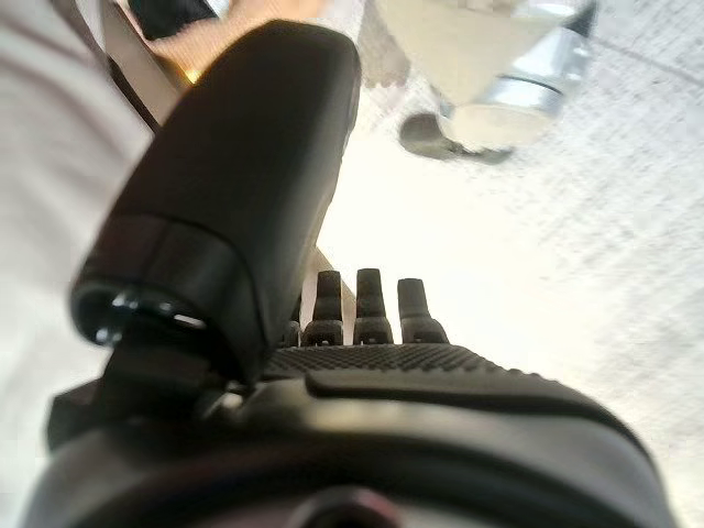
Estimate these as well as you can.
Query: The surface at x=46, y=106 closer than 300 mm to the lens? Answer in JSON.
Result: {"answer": false}
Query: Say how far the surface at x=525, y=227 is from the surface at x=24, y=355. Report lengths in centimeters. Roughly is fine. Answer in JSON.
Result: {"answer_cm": 77}
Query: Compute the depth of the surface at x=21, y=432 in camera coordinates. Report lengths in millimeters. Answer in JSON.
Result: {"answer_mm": 393}
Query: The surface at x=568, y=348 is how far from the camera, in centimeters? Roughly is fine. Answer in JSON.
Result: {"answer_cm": 60}
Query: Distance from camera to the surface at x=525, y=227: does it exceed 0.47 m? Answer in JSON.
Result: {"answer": true}
